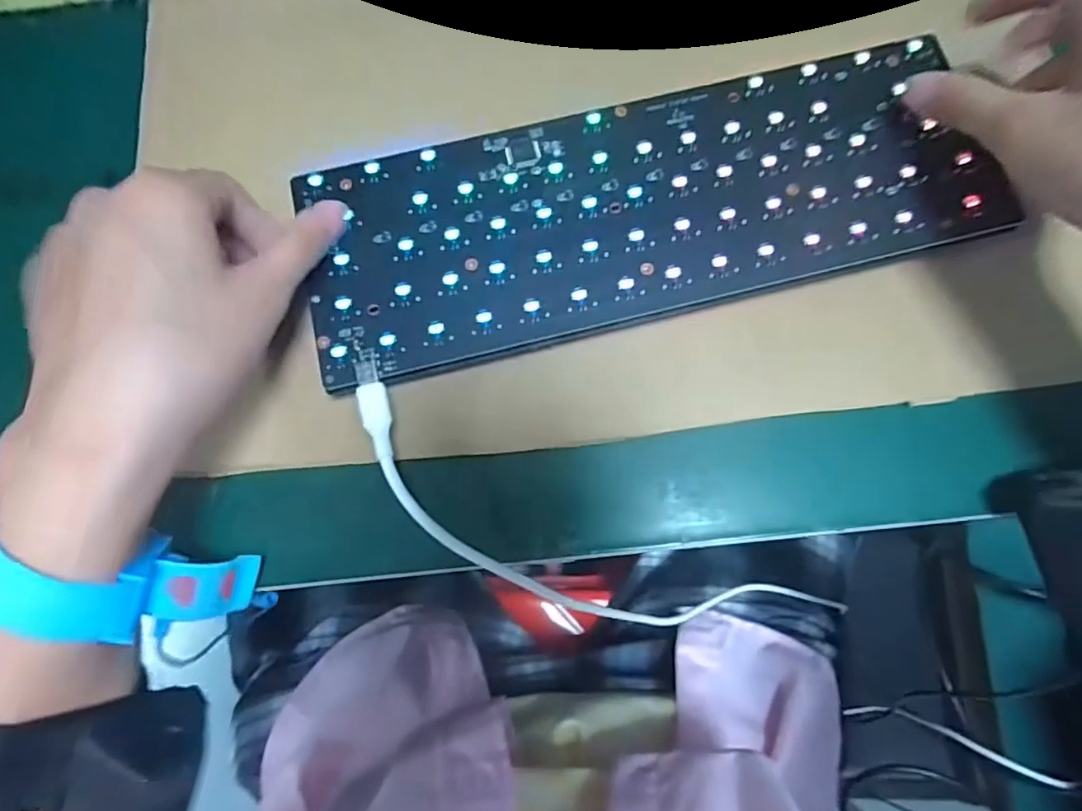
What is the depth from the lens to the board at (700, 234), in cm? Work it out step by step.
Edges: (309, 315), (996, 162)
True size across the view ≈ 28.8 cm
Apparent size = √((996 - 309)² + (315 - 162)²) = 704 px
Focal length ≈ 570 px
Distance = focal length × true size / apparent size = 570 × 28.8 / 704 = 23.3 cm
